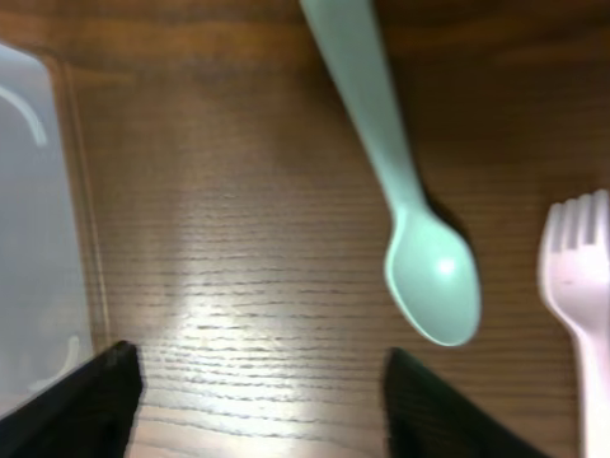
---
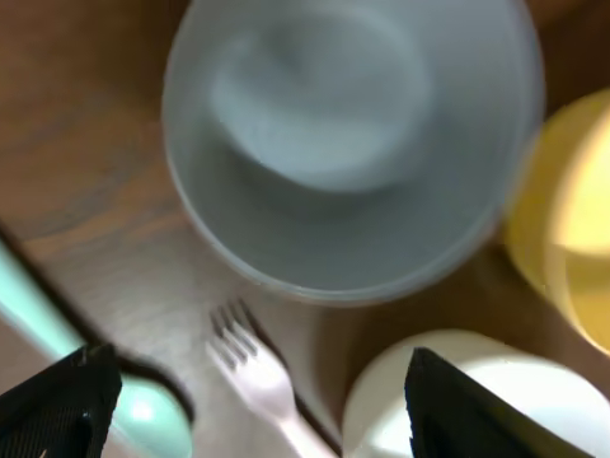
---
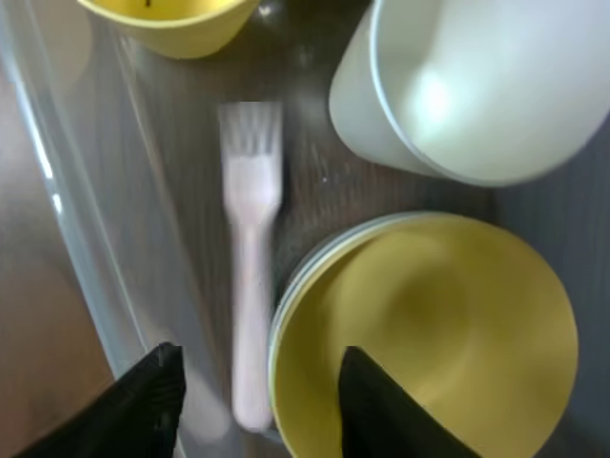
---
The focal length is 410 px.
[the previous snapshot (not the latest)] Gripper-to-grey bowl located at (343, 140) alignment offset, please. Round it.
right by 4cm and up by 3cm
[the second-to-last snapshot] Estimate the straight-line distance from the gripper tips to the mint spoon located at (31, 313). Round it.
13cm
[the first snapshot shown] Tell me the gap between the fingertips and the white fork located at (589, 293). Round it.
15cm
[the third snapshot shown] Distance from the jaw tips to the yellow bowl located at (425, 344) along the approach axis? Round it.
9cm
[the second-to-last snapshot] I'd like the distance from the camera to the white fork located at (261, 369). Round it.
19cm
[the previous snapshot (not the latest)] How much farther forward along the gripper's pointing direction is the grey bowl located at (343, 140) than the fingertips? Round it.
10cm
